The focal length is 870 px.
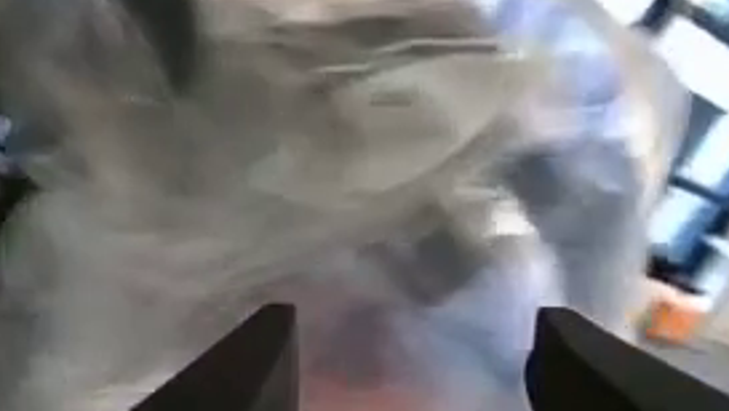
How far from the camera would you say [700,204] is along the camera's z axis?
464.1cm

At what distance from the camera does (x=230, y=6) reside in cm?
14.7

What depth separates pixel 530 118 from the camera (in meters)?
0.123

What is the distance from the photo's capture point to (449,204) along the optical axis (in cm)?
12.2

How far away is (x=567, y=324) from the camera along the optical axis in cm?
9.9

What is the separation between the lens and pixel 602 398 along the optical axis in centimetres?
8.4

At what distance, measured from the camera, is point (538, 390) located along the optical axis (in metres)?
0.103
